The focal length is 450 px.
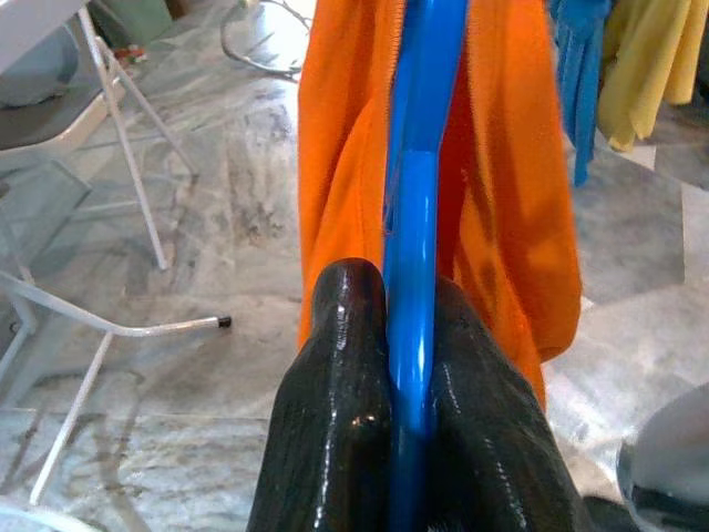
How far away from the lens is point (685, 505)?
30.3 cm

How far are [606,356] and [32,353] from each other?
124.9 cm

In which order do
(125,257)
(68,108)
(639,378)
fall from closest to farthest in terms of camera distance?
(639,378)
(68,108)
(125,257)

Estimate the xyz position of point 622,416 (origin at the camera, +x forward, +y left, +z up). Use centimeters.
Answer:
(77.2, -45.2, -26.2)

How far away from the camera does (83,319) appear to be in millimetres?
863

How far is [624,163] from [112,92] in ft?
4.115

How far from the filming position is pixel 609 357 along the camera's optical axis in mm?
837

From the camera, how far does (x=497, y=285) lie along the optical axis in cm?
12.3

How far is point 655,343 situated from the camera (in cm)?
84.1

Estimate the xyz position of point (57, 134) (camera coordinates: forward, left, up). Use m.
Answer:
(0.929, 0.620, 0.265)

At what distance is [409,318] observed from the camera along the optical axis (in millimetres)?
67

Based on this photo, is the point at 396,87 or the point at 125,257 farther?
the point at 125,257

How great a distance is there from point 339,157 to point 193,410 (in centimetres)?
90.3

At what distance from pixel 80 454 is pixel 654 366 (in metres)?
1.109

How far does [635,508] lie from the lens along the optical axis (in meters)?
0.352

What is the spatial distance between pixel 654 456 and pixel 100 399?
101.2 centimetres

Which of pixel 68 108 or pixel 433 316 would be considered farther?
pixel 68 108

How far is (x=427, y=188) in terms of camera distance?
0.249 feet

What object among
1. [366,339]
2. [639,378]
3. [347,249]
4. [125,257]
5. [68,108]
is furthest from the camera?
[125,257]

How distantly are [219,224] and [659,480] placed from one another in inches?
45.39

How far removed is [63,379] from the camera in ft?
3.285

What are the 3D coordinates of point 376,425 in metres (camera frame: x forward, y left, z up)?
(0.056, -0.002, -0.020)

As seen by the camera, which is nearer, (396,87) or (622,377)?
(396,87)
